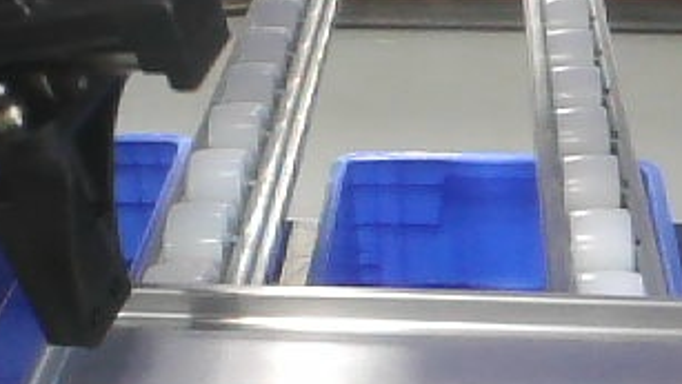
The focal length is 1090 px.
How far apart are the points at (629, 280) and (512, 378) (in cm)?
7.7
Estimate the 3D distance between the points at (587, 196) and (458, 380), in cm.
11.8
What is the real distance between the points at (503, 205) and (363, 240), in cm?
15.1
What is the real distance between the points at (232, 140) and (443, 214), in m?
0.665
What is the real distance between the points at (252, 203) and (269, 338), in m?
0.098
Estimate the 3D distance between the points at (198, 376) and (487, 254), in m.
0.816
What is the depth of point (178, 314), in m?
0.348
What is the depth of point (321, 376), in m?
0.335
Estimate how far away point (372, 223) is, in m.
1.126
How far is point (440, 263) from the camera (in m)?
1.149
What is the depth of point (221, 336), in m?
0.350
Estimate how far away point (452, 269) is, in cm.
115.2
